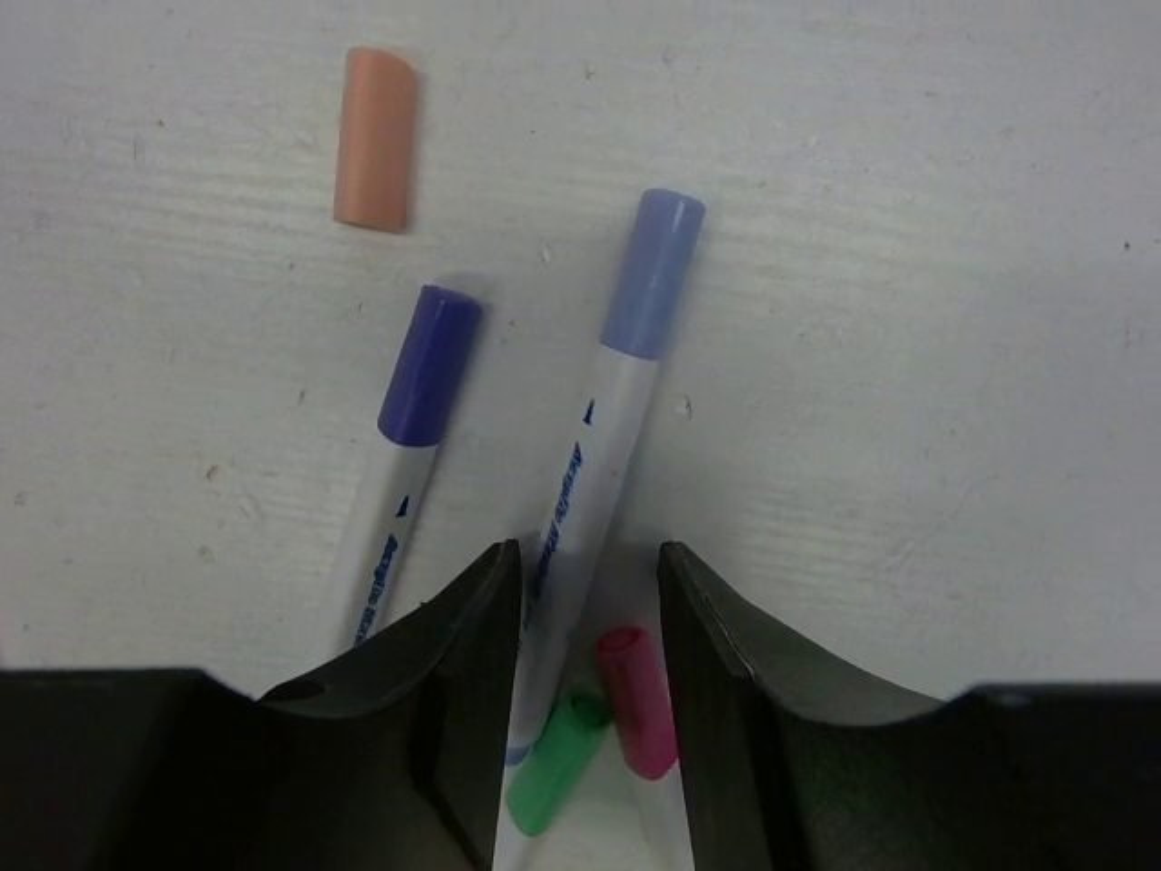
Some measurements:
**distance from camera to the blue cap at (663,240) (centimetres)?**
~13.2 cm

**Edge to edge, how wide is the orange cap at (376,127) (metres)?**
~0.013 m

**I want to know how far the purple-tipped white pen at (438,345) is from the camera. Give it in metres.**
~0.137 m

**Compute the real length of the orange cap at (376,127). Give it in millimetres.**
~31 mm

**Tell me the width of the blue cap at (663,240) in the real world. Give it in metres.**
~0.012 m

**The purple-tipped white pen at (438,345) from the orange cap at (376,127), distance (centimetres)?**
~4.1 cm

